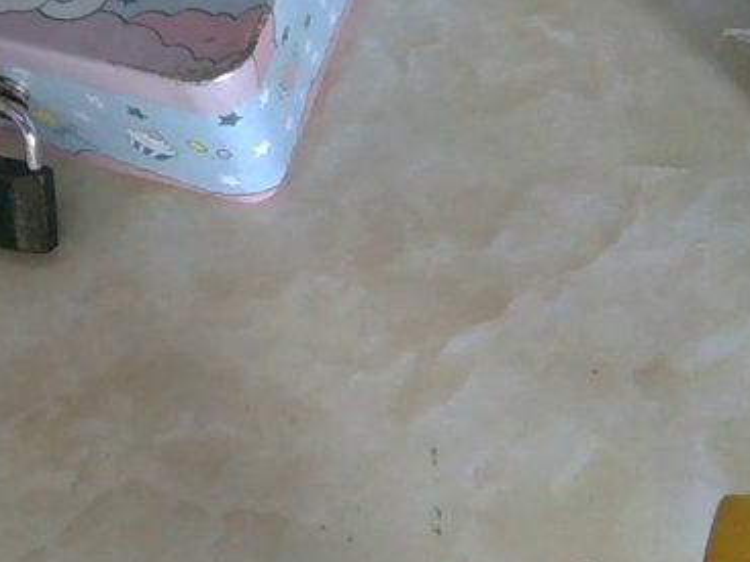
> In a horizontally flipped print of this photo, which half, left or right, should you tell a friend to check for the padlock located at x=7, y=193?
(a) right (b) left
(a)
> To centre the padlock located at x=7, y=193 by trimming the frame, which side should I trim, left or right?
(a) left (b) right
(b)
